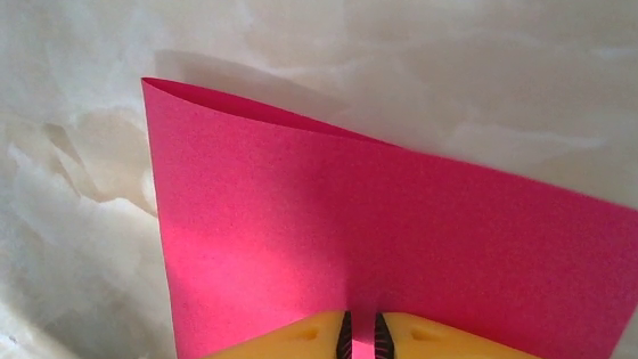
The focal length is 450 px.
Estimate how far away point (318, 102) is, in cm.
7.9
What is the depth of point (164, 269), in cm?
11.8
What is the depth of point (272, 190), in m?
0.09
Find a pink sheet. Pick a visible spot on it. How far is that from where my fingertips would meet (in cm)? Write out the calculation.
Where the fingertips would meet: at (367, 331), depth ≈ 9.3 cm
Pink sheet: at (294, 217), depth ≈ 8.6 cm
Ahead = object depth - fingertip depth = 8.6 - 9.3 = -0.7 cm
Right of the fingertips ≈ -1.4 cm
Down from the fingertips ≈ -2.5 cm
Distance = √(ahead² + right² + down²) = √((-0.7)² + (-1.4)² + (-2.5)²) = 2.9 cm
